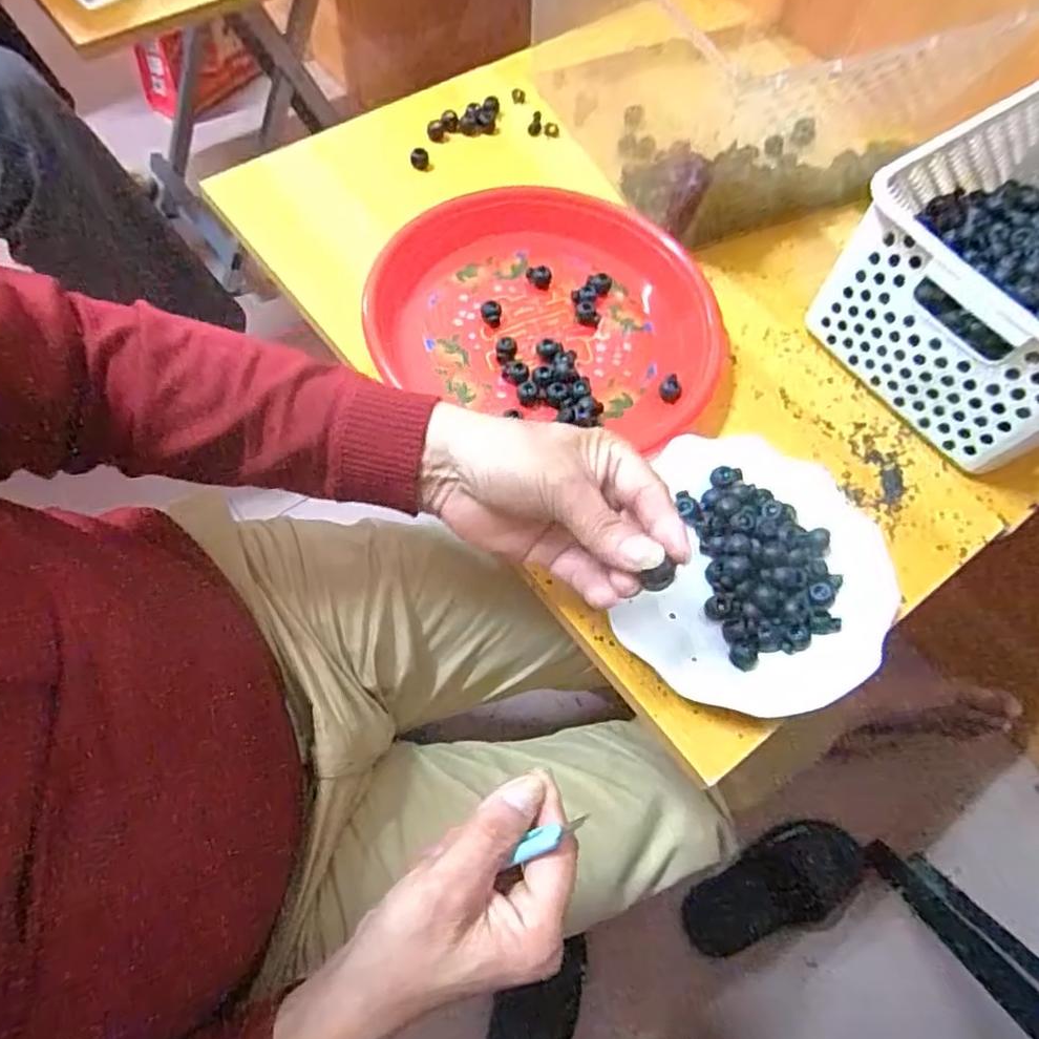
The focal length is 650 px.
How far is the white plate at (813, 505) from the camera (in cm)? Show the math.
Edges: (608, 611), (899, 611)
Actual size ≈ 18.4 cm
Size in pixels = 899 − 608 = 291 px
Depth = focal length × actual size ÷ size in pixels = 650 × 18.4 ÷ 291 = 41.1 cm
